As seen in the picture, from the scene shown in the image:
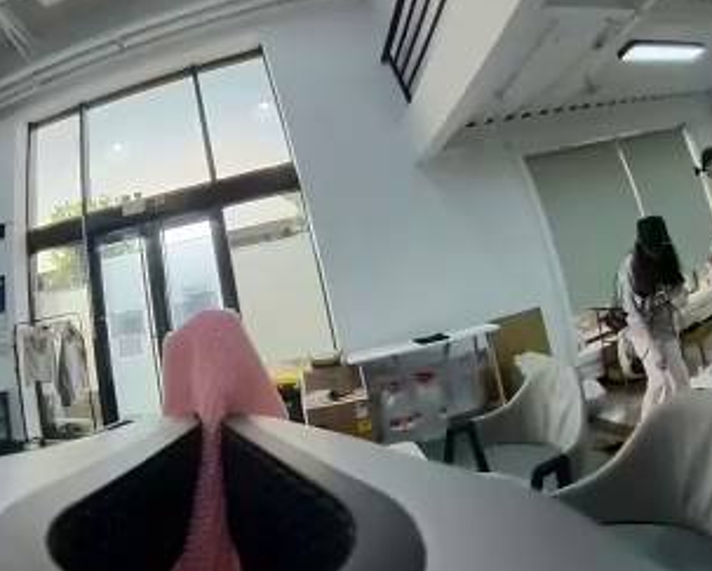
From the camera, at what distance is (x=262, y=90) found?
3502 millimetres

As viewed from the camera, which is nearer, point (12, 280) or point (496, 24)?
point (496, 24)

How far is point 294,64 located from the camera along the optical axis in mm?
3346

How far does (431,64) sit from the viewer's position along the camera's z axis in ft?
8.108

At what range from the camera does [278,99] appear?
3301mm

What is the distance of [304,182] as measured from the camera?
3256mm

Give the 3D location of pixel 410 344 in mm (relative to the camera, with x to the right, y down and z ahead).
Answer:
(422, 449, 2897)

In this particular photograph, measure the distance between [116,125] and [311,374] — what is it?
11.535ft

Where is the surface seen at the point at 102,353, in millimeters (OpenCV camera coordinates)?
(-2478, 778, 2973)

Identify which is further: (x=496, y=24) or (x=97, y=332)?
(x=97, y=332)

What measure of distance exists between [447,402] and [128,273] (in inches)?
125.77

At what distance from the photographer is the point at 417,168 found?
11.098ft

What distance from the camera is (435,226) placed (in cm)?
335.3

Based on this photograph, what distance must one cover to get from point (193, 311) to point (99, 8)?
3975 millimetres

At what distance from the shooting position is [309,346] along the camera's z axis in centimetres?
335.7

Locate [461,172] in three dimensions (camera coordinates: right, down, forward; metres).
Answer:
(1.034, -1.026, 3.440)

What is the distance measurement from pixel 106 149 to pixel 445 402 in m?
4.213

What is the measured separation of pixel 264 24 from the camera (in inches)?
130.94

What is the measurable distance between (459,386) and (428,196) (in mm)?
1643

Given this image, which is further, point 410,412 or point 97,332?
point 97,332

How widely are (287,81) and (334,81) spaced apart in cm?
48.7
